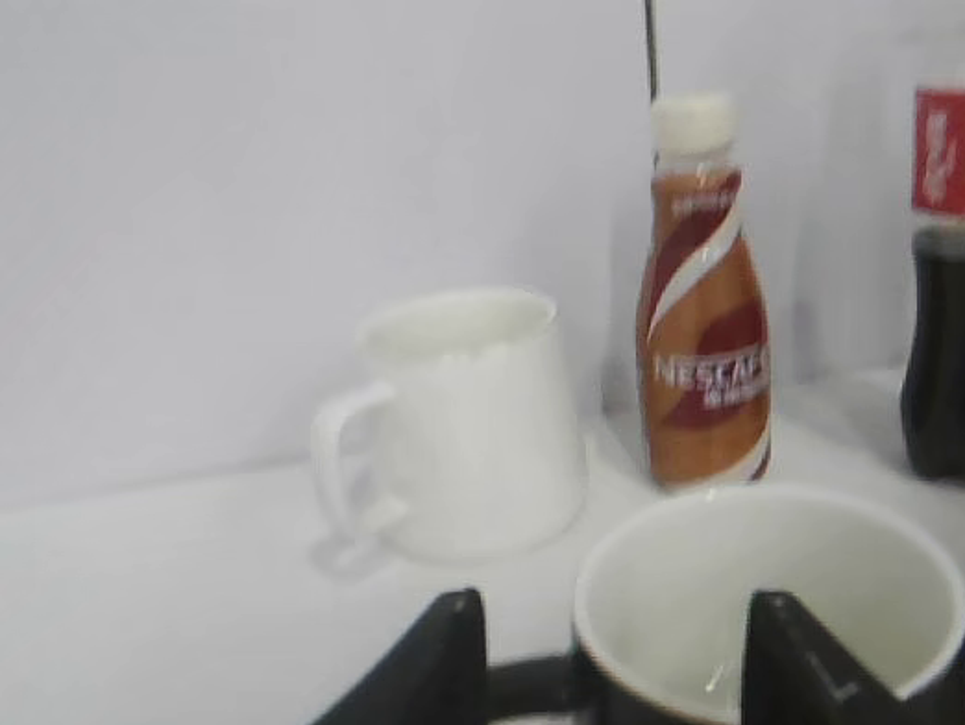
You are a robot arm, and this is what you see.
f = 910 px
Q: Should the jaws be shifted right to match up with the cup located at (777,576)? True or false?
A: True
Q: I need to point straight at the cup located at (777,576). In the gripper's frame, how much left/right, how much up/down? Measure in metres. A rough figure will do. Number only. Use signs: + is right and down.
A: 0.04, 0.04
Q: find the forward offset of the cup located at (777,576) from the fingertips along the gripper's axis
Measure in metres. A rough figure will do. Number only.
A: 0.09
